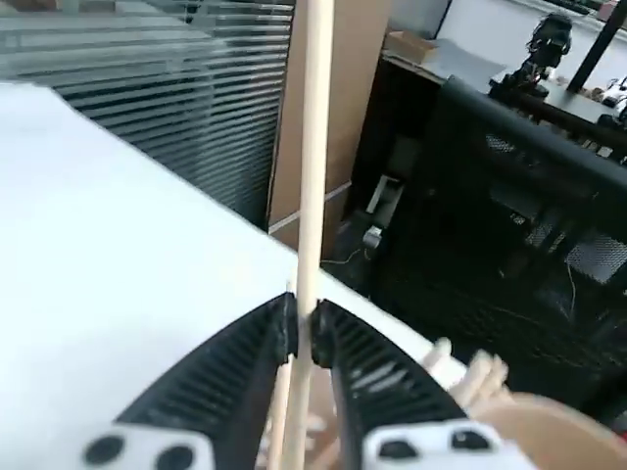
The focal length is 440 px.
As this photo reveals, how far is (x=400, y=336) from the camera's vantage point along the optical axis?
400 millimetres

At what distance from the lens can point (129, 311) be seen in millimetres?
352

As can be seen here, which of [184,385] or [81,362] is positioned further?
[81,362]

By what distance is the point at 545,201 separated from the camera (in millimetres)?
465

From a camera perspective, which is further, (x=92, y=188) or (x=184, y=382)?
(x=92, y=188)

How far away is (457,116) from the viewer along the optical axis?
0.471 metres

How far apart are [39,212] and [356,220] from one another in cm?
161.0

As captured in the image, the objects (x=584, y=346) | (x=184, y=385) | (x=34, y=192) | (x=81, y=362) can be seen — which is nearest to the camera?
(x=184, y=385)

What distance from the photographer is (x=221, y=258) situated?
430mm

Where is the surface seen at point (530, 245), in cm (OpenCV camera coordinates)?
(24.0, 1.1, 51.3)

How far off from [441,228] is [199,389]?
513 millimetres

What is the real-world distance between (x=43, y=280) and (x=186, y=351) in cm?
13.0

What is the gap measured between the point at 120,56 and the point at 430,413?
815 mm

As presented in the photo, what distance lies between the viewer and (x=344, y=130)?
136.7cm

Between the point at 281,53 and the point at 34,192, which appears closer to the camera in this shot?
the point at 34,192

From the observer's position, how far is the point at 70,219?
41.2 centimetres

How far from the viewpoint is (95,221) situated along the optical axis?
0.419 m

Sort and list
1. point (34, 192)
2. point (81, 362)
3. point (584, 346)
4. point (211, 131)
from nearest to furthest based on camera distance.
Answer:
point (81, 362)
point (34, 192)
point (584, 346)
point (211, 131)

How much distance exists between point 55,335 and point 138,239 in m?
0.121

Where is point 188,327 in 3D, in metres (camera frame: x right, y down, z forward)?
(-0.108, 0.074, 0.357)

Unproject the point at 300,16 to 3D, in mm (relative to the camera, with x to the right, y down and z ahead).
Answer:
(-50, -479, 968)

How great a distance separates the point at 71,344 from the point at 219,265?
0.141 meters

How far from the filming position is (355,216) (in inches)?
78.46
